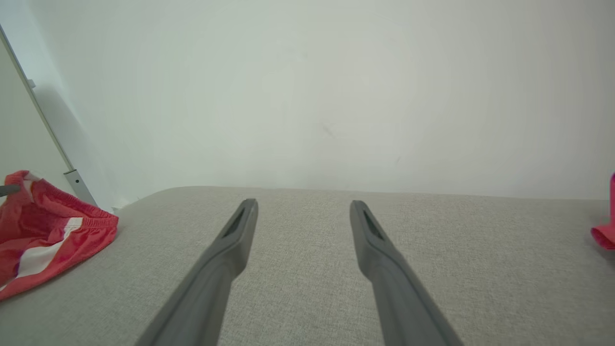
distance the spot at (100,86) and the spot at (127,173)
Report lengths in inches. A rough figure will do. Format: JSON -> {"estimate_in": 13}
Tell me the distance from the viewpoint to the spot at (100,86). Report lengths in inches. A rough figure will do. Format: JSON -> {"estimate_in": 31}
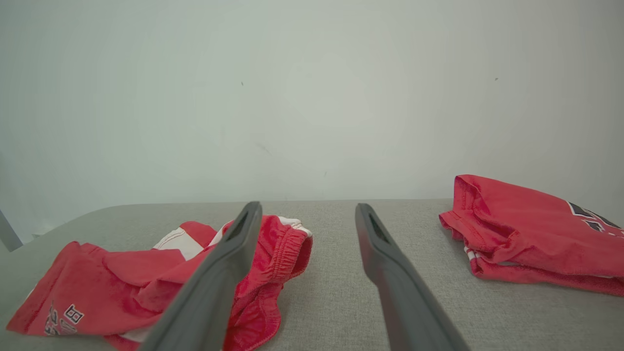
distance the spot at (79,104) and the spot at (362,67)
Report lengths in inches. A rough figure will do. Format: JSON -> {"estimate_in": 32}
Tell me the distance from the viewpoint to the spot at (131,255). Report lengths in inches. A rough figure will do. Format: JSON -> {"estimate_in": 11}
